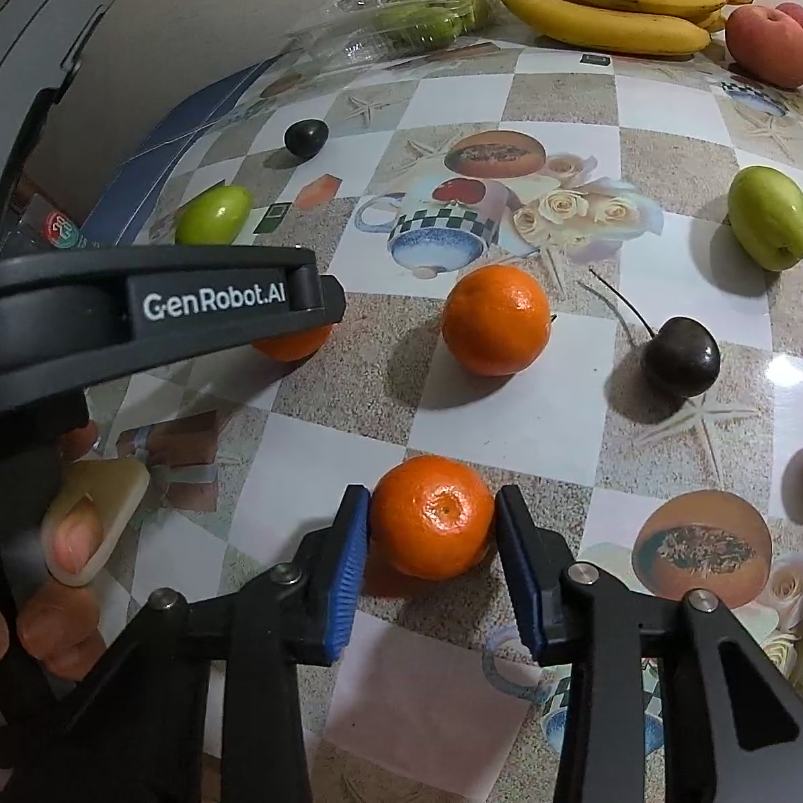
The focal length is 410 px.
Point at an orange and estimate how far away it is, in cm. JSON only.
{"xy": [495, 319], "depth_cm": 12.2}
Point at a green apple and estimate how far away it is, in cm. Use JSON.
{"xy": [215, 215], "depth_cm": 20.5}
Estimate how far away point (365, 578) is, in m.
0.133
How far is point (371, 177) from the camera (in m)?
0.209
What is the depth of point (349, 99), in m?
0.252
